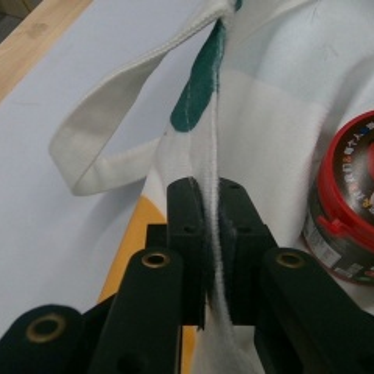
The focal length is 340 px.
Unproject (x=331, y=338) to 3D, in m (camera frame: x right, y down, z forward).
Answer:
(0.022, 0.023, 0.052)

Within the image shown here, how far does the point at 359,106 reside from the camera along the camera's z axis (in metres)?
0.202

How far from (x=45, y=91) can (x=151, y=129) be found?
11.5 cm

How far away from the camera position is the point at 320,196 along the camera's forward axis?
15.1cm

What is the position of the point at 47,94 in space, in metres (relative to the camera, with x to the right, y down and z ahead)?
(-0.123, -0.082, 0.292)

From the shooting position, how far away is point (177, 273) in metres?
0.067

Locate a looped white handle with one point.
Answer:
(81, 141)

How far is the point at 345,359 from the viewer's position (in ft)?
0.160

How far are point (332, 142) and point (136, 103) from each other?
0.165 meters

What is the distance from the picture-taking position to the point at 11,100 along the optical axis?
296 mm

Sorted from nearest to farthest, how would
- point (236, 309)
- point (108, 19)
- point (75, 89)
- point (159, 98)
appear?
point (236, 309)
point (159, 98)
point (75, 89)
point (108, 19)

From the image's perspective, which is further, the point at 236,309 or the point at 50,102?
the point at 50,102

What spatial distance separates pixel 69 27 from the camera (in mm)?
328

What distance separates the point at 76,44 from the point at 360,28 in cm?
23.8

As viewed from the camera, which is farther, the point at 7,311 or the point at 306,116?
the point at 7,311

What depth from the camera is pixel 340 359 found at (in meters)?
0.049

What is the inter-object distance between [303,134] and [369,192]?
5.8cm

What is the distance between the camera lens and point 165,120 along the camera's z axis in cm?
25.5
